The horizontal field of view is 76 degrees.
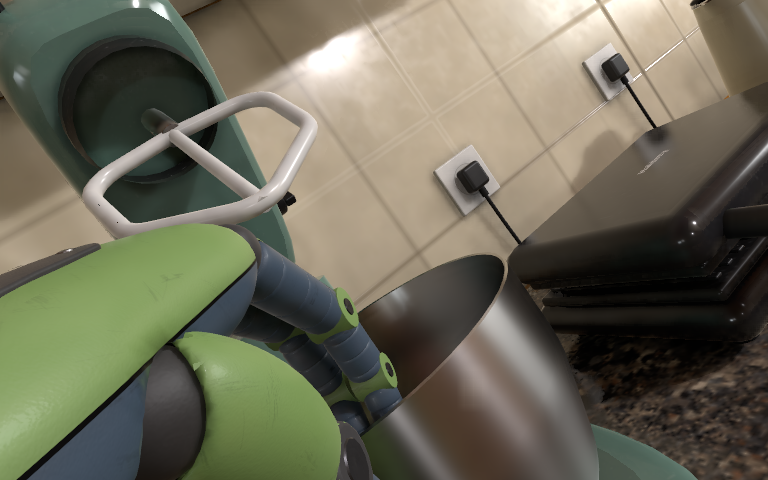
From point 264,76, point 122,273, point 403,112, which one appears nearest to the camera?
point 122,273

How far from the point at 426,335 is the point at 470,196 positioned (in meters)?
0.427

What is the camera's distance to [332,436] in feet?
0.334

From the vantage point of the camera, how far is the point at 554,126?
847mm

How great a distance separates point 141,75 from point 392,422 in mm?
266

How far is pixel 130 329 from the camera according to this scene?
0.235ft

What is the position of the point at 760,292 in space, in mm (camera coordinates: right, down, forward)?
(273, 38, 358)

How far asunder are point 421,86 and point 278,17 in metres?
0.231

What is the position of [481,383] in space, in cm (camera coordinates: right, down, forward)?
(3.7, 5.5, 18.8)

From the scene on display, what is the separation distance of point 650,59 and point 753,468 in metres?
0.876

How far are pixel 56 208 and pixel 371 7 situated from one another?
1.687ft

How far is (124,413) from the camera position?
2.53 inches

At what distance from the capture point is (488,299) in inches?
12.64

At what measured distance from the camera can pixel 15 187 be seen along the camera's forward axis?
55.9 centimetres

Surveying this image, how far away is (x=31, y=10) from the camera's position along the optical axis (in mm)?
283

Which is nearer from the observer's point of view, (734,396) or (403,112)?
(734,396)

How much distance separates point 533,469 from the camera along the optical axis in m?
0.192

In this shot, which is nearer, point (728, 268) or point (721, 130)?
point (728, 268)

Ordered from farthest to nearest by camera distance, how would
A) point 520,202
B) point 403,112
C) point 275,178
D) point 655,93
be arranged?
point 655,93 → point 520,202 → point 403,112 → point 275,178

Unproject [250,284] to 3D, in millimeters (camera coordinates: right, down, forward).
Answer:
(-30, 10, 111)

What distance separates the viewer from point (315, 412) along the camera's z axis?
0.096 meters

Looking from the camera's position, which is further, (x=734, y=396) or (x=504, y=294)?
(x=734, y=396)

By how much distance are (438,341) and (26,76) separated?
30.4cm
